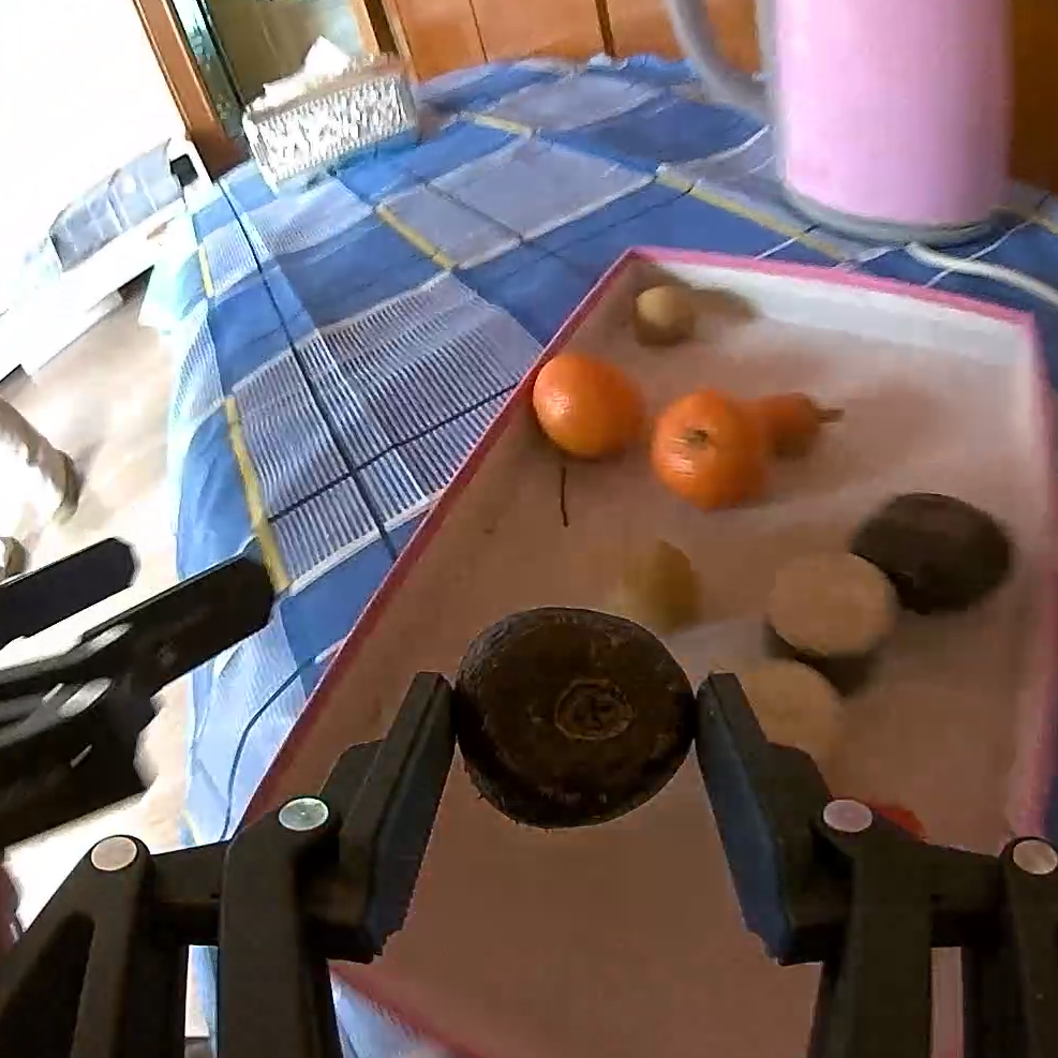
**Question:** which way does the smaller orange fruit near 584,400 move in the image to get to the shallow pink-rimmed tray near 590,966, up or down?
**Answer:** down

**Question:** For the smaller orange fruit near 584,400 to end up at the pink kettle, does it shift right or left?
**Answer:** right

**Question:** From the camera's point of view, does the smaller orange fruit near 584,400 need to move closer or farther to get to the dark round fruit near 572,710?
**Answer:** closer

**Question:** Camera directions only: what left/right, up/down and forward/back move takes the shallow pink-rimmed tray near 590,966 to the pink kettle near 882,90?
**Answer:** 0.148 meters to the right, 0.323 meters up and 0.113 meters forward

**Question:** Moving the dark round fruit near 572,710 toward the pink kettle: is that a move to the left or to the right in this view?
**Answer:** right

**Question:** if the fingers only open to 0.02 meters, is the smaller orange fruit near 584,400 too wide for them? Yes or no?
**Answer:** yes

